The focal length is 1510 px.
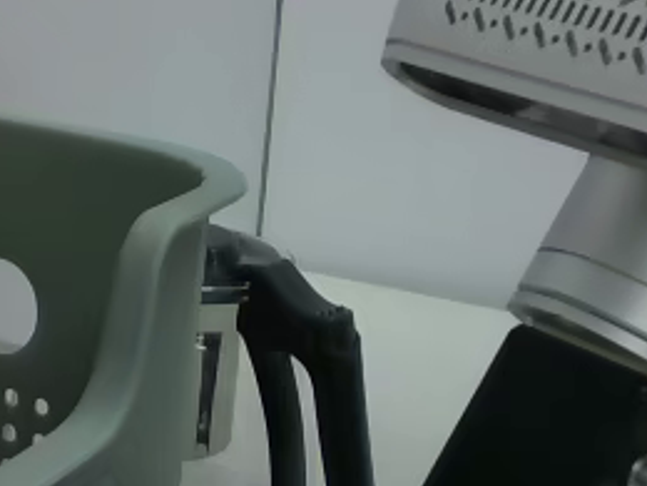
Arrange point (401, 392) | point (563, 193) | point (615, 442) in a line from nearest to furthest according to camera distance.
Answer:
1. point (615, 442)
2. point (401, 392)
3. point (563, 193)

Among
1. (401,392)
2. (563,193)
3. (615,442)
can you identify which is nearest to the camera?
(615,442)

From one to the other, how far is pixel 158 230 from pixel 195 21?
59.1cm

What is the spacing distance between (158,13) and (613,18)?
54.5cm

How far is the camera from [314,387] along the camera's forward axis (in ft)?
1.76

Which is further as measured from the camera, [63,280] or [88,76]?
[88,76]

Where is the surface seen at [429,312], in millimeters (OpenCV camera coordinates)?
(64, 42, 924)

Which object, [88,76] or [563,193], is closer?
[88,76]

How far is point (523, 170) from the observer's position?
3.030ft

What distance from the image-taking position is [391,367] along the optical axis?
0.82m

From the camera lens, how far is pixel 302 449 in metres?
0.56

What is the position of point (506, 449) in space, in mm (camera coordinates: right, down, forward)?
(43, 49, 359)

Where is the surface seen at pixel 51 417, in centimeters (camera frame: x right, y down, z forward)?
(-7.2, 4.6, 39.6)

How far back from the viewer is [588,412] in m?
0.35

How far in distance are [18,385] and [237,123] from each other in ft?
1.81

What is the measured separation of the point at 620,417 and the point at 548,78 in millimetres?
81

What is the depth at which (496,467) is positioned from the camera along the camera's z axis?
36.0 centimetres

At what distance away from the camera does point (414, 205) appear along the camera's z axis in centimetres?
95.0

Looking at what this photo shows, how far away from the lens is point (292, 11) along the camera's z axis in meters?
0.94

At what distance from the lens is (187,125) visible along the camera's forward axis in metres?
0.89

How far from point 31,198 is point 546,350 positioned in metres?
0.14

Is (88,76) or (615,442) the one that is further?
(88,76)

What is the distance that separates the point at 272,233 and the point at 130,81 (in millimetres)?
191
